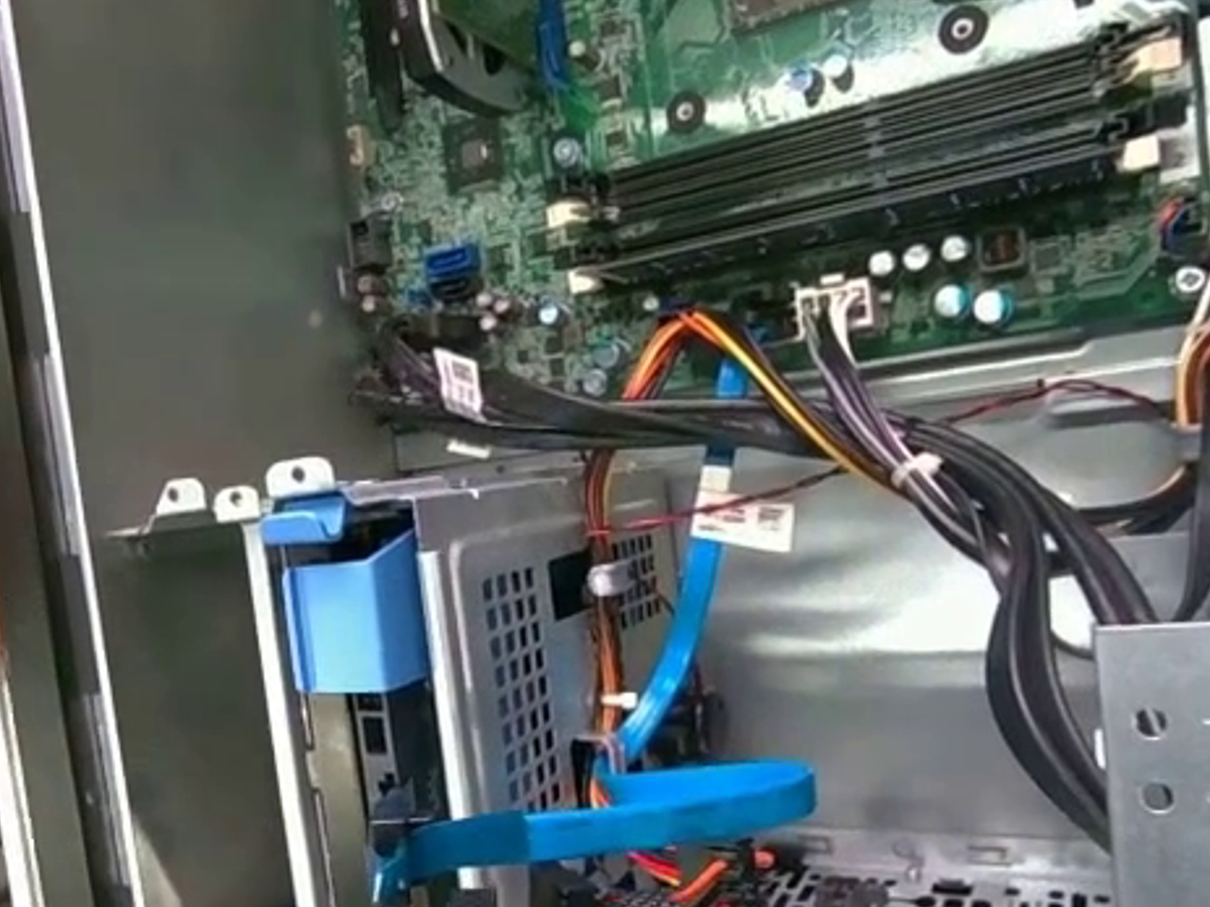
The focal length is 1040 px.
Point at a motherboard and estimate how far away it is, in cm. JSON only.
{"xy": [908, 118], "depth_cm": 27.3}
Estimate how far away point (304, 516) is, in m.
0.205
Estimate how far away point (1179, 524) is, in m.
0.236
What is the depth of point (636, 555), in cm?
30.3
